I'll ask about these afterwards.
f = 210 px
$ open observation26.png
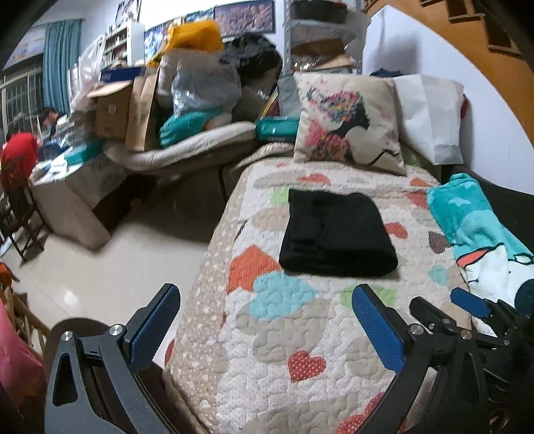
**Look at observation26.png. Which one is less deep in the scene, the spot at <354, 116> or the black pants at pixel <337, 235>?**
Should be the black pants at pixel <337, 235>.

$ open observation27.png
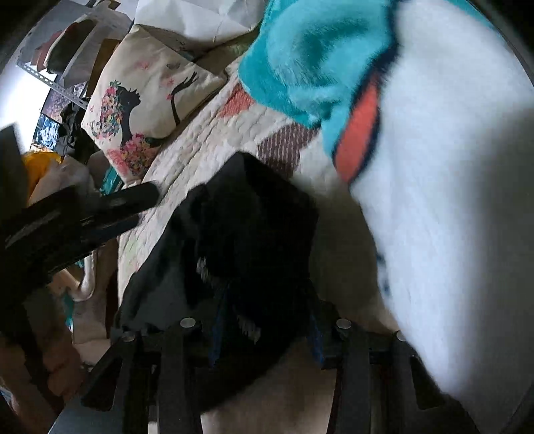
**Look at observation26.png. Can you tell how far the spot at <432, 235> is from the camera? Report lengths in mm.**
Depth: 362 millimetres.

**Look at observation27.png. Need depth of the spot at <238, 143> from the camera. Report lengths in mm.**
About 238 millimetres.

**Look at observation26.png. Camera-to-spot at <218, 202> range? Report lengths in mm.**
The depth is 1129 millimetres.

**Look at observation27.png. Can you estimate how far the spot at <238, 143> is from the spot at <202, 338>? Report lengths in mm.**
I'd say 225 millimetres.

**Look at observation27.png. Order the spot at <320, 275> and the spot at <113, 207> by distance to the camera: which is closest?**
The spot at <113, 207>, it seems.

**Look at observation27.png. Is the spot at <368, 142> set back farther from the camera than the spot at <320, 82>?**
No.

